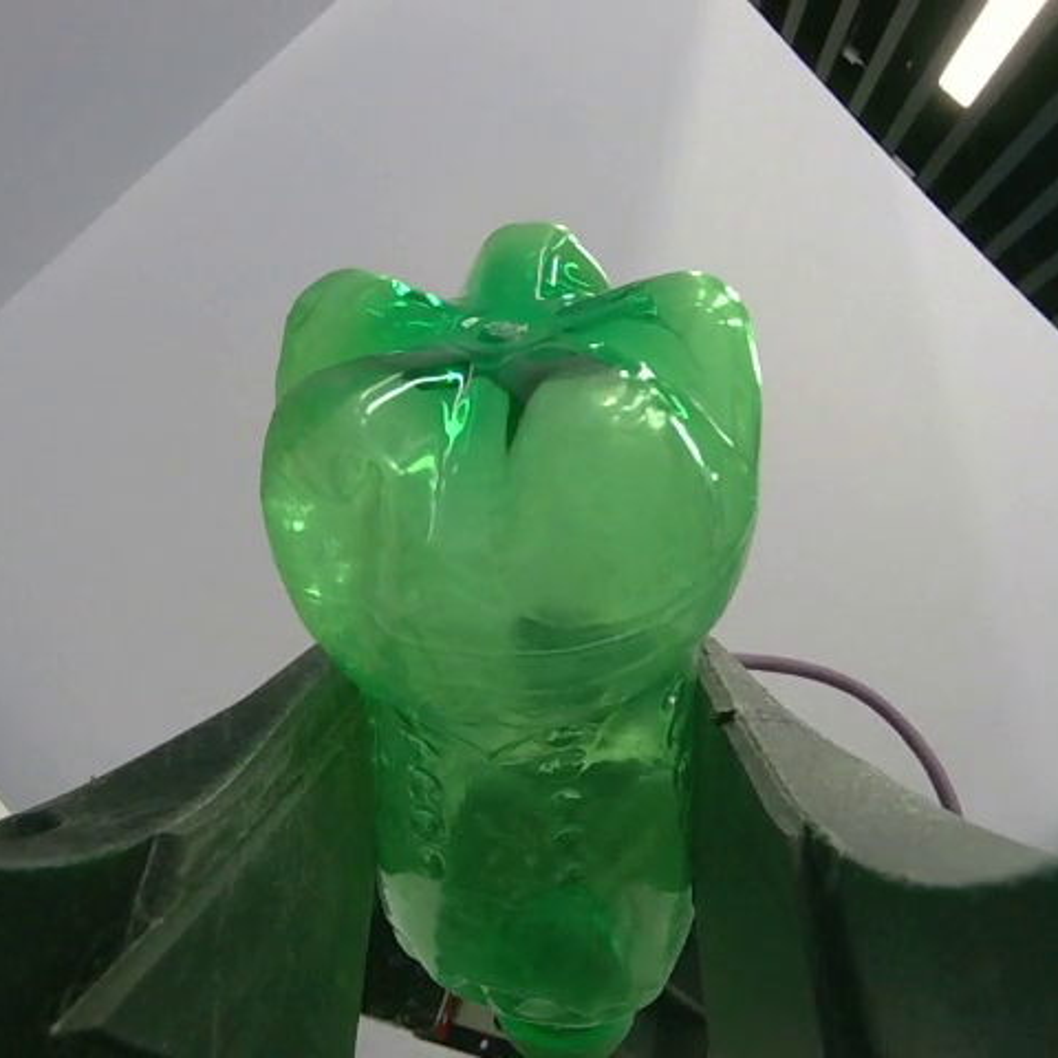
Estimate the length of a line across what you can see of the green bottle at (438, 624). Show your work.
Real span ≈ 4.6 cm
Edges: (294, 602), (694, 665)
Span in pixels = sqrt((694 - 294)^2 + (665 - 602)^2) = 405 px
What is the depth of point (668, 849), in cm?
12.7
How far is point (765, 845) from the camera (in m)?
0.078
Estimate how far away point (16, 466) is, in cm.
82.7
